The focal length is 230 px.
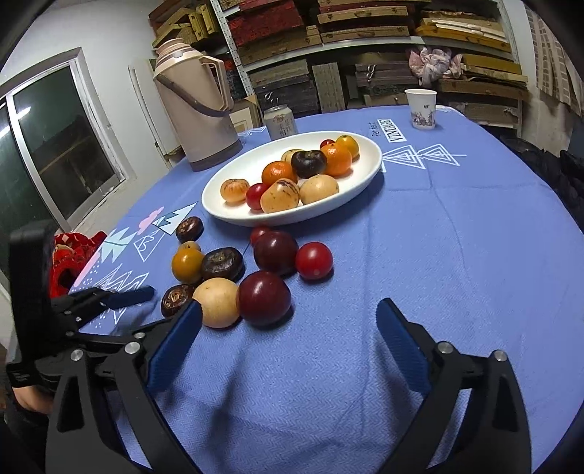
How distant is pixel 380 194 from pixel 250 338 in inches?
8.21

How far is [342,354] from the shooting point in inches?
5.18

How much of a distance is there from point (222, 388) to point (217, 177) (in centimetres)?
30.8

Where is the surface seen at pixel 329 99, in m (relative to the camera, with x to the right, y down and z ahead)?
(0.256, -0.889, 1.200)

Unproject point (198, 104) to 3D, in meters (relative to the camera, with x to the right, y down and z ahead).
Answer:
(-0.206, -0.310, 0.413)

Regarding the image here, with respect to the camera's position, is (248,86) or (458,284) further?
(248,86)

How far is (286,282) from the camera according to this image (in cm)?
19.3

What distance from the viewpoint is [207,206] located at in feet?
0.871

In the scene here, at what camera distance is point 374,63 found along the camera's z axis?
0.942 metres

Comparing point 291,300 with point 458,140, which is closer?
point 291,300

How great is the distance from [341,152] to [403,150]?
0.140 metres

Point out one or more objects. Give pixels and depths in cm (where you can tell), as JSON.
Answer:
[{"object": "pale round fruit", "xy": [217, 302], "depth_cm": 16.0}, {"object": "paper cup", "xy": [422, 108], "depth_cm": 34.0}, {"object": "beige thermos jug", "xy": [197, 106], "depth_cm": 41.7}, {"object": "white oval dish", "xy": [365, 171]}, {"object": "drink can", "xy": [280, 122], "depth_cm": 43.1}, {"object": "dark water chestnut", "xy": [177, 300]}]

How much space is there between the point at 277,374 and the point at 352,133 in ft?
1.133

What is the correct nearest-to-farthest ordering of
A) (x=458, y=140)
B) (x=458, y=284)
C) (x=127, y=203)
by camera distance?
(x=458, y=284)
(x=458, y=140)
(x=127, y=203)

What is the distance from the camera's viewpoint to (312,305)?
0.551 ft

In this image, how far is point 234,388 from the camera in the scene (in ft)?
0.428

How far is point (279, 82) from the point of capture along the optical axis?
117.6 cm

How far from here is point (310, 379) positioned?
124 millimetres
